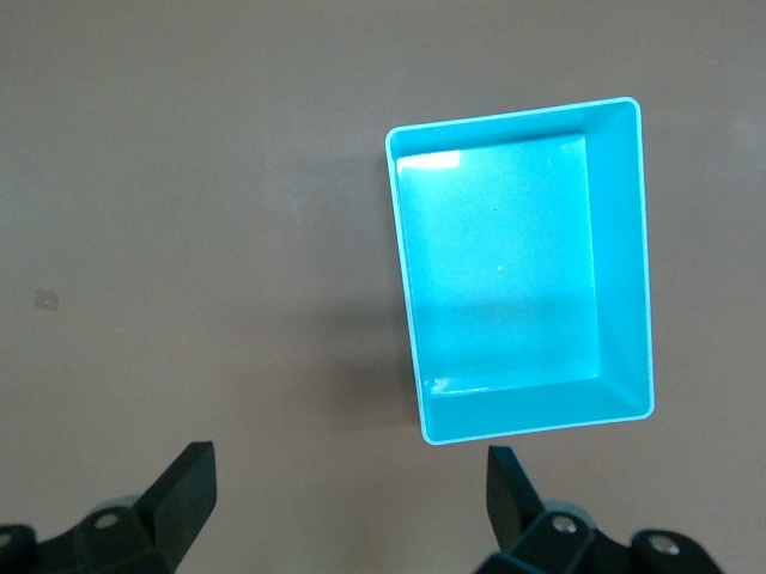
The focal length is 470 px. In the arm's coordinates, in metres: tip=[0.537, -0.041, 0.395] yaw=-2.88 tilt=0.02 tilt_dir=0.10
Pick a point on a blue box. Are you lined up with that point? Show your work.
Blue box: pixel (520, 212)
Where the gripper would land: (378, 300)
Gap right in the image ≈ 0.168 m
Gap up in the image ≈ 0.104 m
Image right, in the arm's axes = (cos(yaw), sin(yaw)) = (cos(-2.88), sin(-2.88)) = (-0.966, -0.259)
Image up, in the arm's axes = (-sin(yaw), cos(yaw)) = (0.259, -0.966)
Move = gap right × image right + gap up × image up = 0.168 × (-0.966, -0.259) + 0.104 × (0.259, -0.966) = (-0.135, -0.144) m
New position = tip + move = (0.537, -0.041) + (-0.135, -0.144) = (0.402, -0.185) m
Distance to move = √((-0.135)² + (-0.144)²) = 0.197 m
Lined up (within 0.02 m)? 0.197 ≥ 0.02, so no
